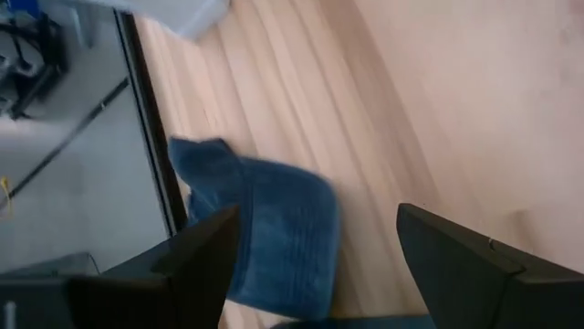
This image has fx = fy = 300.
the blue hat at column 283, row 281 sideways distance from gripper (cm) = left: 2.0
hand-cam up/down offset from the gripper axis to the blue hat (cm) = down: 11.8
gripper advance to level with the blue hat (cm) = 10.1
